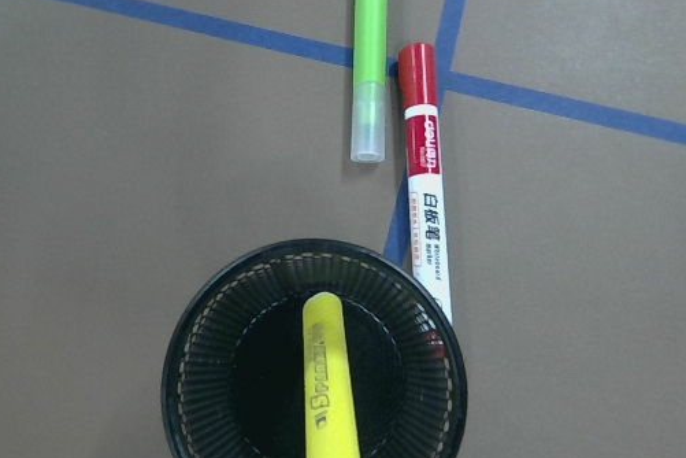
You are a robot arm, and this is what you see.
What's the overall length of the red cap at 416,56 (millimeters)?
29 millimeters or so.
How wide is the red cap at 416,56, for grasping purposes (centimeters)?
Maybe 1.6 centimeters.
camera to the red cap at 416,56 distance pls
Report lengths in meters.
Somewhere near 0.296 meters.
